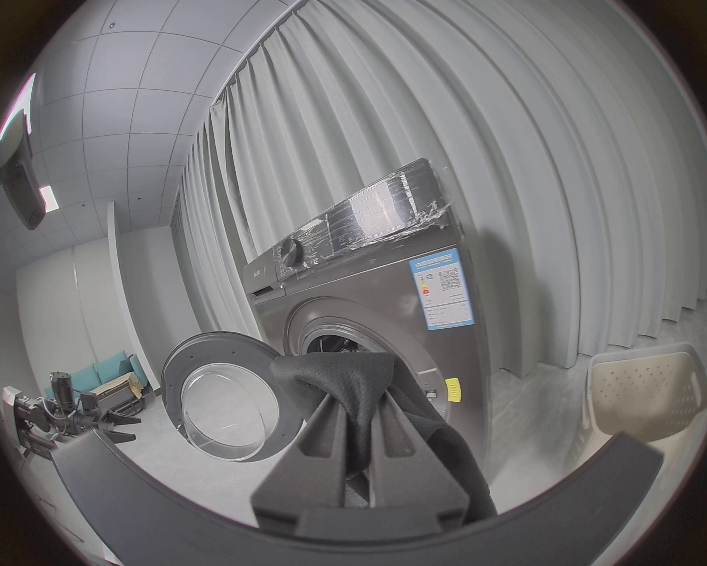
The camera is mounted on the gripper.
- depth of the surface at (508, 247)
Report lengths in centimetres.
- approx. 59.2 centimetres
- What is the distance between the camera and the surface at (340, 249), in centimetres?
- approx. 31.7 centimetres
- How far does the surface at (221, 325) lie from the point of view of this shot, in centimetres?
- approx. 193.3 centimetres
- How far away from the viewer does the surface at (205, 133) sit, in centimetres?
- approx. 133.0 centimetres
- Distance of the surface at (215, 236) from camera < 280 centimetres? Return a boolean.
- true
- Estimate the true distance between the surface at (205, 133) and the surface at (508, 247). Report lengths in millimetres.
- approx. 2641 millimetres
